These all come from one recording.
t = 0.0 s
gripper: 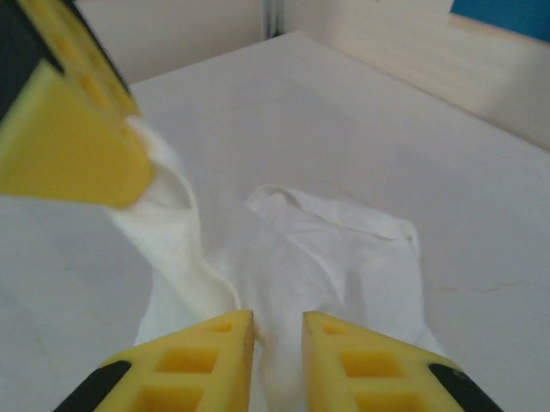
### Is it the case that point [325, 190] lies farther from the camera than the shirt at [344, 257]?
Yes.

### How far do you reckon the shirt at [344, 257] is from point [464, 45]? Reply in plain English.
The 3D distance between the shirt at [344, 257] and point [464, 45] comes to 39.5 centimeters.

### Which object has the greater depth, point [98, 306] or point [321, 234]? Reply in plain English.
Given point [98, 306] and point [321, 234], the farther one from the lens is point [321, 234].

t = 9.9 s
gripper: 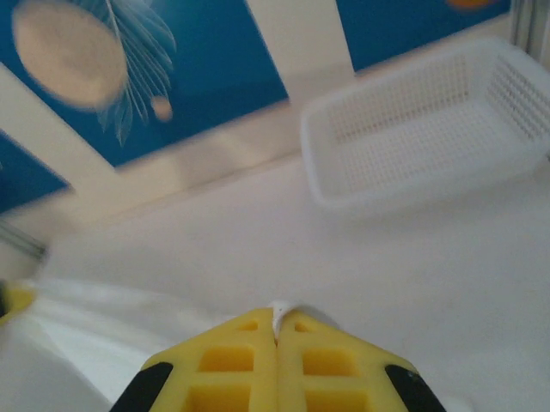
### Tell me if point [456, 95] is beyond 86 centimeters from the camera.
No.

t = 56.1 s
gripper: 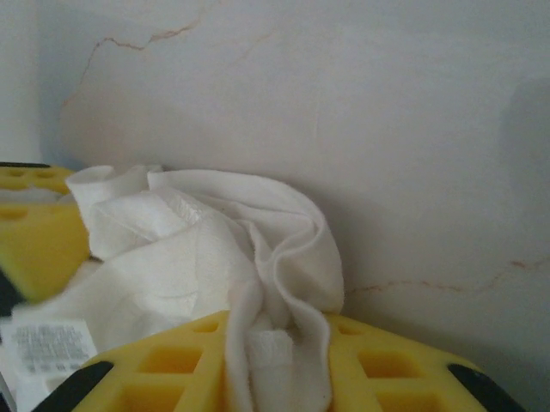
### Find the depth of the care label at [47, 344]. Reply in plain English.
The scene depth at the care label at [47, 344] is 12.2 centimeters.

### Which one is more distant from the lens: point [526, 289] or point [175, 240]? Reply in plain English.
In this photo, of point [526, 289] and point [175, 240], the more distant one is point [175, 240].

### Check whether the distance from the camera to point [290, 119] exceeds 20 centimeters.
No.

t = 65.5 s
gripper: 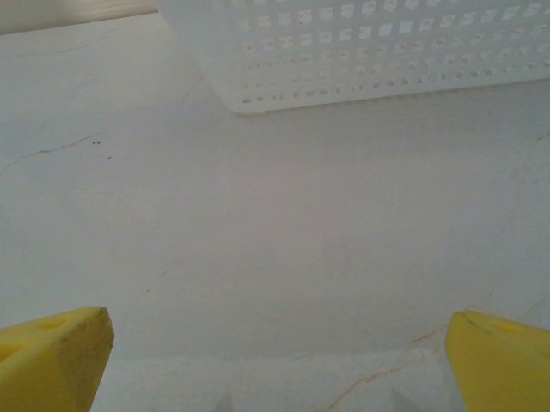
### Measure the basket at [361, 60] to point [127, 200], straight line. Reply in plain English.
The real-world distance between the basket at [361, 60] and point [127, 200] is approximately 16.6 centimeters.

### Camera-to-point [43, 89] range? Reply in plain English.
Measured from the camera, point [43, 89] is 31.4 centimeters away.

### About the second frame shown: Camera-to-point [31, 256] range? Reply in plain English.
The distance between the lens and point [31, 256] is 91.3 centimeters.

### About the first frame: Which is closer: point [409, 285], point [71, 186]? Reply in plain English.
Measured from the camera, the closer of point [409, 285] and point [71, 186] is point [71, 186].

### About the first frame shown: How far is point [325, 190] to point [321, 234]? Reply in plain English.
Between point [325, 190] and point [321, 234], the distance is 7.2 centimeters.

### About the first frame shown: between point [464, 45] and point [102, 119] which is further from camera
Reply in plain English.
Between point [464, 45] and point [102, 119], the one lying at greater depth is point [464, 45].

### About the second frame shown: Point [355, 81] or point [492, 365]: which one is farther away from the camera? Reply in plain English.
Measured from the camera, the farther of point [355, 81] and point [492, 365] is point [355, 81].

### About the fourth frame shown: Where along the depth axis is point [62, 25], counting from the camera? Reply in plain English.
The distance from the camera to point [62, 25] is 40.5 centimeters.

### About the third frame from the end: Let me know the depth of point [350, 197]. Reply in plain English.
The camera is separated from point [350, 197] by 47.0 centimeters.

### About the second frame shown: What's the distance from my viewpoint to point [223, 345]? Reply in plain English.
The distance between the lens and point [223, 345] is 7.2 centimeters.

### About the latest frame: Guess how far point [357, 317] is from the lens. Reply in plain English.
The z-distance from the camera to point [357, 317] is 15.0 centimeters.

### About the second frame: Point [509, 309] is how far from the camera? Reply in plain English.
The distance between the lens and point [509, 309] is 40.1 centimeters.

